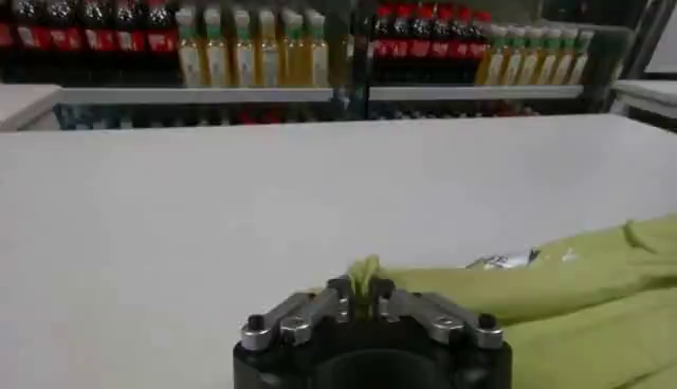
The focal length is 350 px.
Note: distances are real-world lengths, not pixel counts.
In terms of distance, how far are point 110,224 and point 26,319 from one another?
10.8 cm

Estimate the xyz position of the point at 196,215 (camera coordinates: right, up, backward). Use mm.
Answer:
(-142, -16, -345)

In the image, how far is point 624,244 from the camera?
338 mm

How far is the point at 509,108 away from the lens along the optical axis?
4.738ft

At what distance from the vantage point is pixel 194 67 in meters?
0.97

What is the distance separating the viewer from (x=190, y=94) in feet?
3.19

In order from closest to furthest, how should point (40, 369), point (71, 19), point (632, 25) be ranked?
1. point (40, 369)
2. point (71, 19)
3. point (632, 25)

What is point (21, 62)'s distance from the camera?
86.5 centimetres

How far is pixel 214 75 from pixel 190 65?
0.213 ft

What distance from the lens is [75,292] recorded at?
0.828 ft

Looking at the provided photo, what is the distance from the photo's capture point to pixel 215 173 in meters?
0.42

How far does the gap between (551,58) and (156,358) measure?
1495 mm

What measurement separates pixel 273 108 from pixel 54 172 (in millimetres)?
868

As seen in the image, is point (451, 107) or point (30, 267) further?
point (451, 107)

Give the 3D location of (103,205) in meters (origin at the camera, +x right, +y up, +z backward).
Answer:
(-0.238, -0.007, -0.349)

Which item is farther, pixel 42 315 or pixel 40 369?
pixel 42 315

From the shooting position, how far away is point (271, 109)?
1.20 meters

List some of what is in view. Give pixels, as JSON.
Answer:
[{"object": "small white label", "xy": [502, 261]}]
